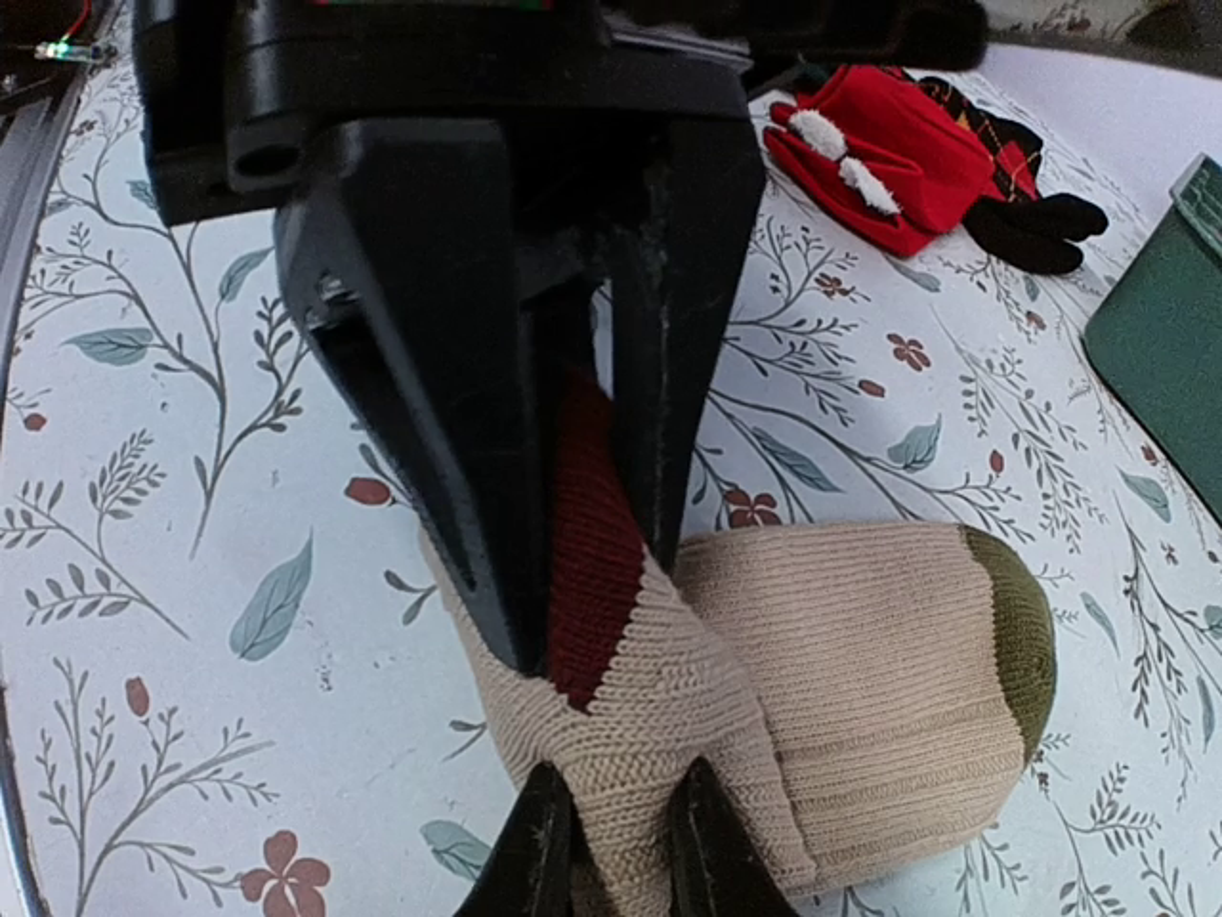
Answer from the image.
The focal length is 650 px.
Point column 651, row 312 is 7 cm above the table.
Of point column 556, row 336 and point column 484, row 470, point column 556, row 336 is lower.
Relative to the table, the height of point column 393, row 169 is 9 cm.
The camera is 13 cm above the table.
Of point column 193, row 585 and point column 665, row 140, point column 193, row 585 is lower.
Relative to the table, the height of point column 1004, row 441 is 0 cm.
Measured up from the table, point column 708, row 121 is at 9 cm.
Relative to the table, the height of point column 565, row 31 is 10 cm.
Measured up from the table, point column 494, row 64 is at 10 cm.
